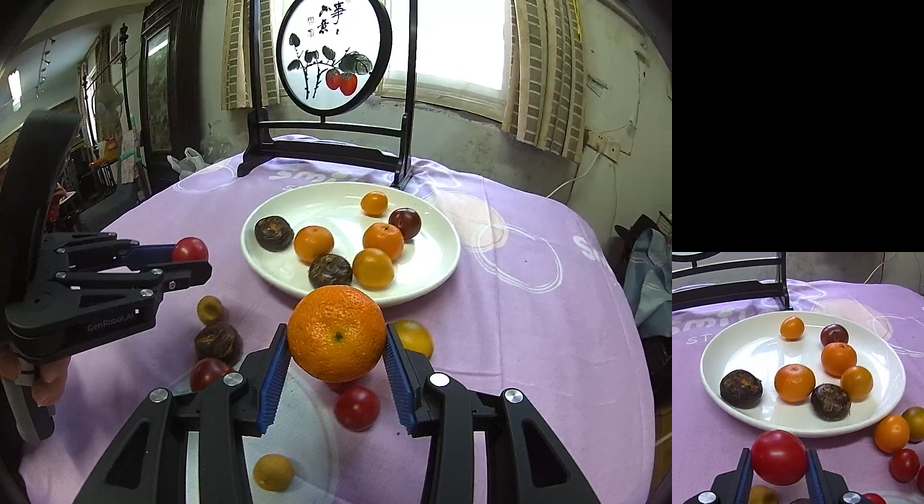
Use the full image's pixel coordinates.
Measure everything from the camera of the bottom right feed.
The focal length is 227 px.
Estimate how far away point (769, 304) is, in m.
0.445
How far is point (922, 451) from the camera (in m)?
0.207
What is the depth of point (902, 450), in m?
0.185
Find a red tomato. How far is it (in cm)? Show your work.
Location: (779, 458)
Endpoints: (751, 458), (806, 458)
Size in pixels = 806 - 751 = 55 px
Physical size: about 2.8 cm
Depth = focal length * physical size / size in pixels = 227 * 2.8 / 55 = 11.6 cm
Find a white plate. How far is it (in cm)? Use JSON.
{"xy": [892, 363], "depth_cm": 27.1}
